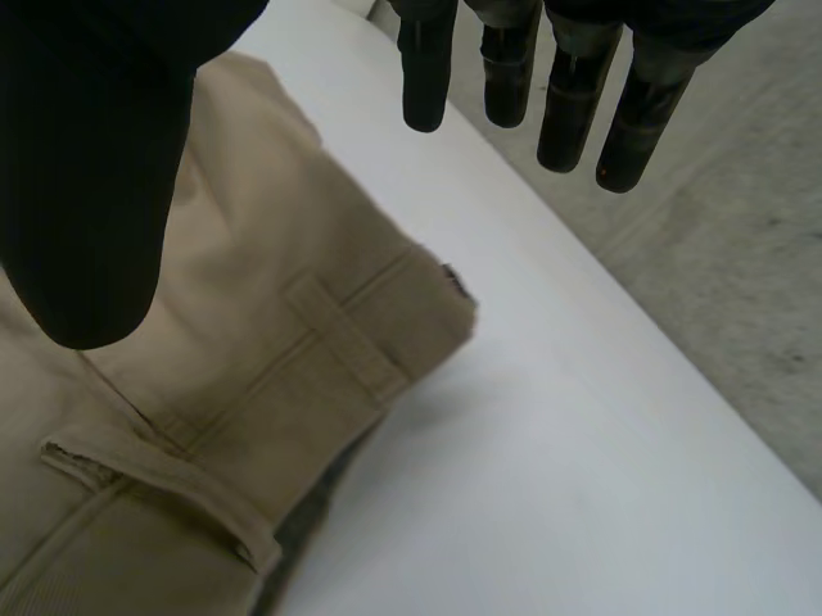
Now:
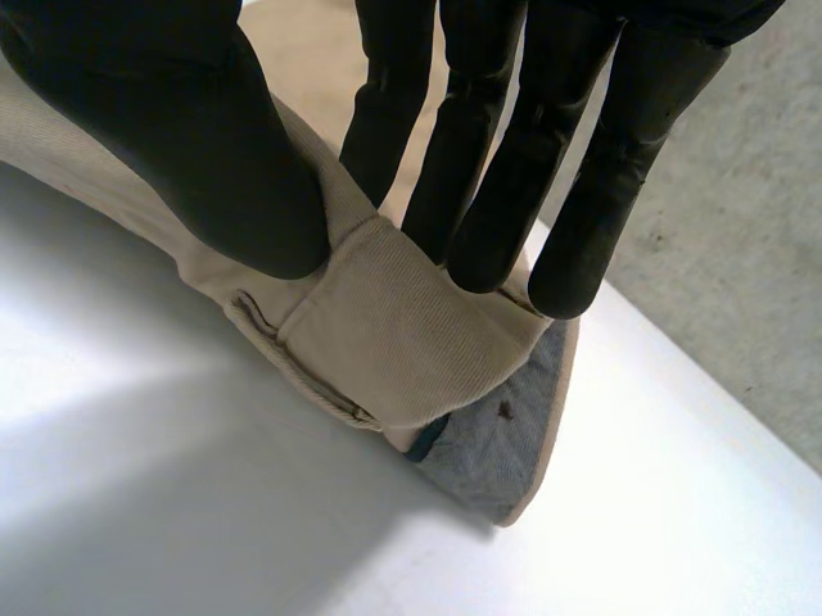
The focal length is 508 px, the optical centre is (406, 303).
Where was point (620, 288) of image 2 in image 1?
[740, 407]
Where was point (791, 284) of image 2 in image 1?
out of view
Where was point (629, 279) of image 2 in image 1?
[752, 399]
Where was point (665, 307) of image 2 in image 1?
[798, 441]
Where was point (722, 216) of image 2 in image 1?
out of view
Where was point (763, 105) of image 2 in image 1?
out of view
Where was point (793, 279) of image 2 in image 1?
out of view
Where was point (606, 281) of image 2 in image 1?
[722, 397]
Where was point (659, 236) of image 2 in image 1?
[797, 356]
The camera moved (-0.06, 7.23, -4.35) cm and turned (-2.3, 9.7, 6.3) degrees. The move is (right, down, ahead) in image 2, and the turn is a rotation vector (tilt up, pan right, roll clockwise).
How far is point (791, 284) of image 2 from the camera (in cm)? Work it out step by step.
Match in image 1: out of view, so can't triangulate
Depth by eye ~ 52.8 cm
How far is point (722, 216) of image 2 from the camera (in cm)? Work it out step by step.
Match in image 1: out of view, so can't triangulate
Depth by eye ~ 55.2 cm
